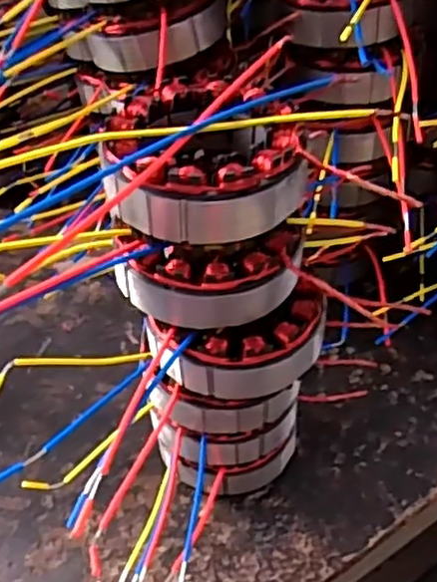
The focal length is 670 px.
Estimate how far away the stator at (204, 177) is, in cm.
29.1
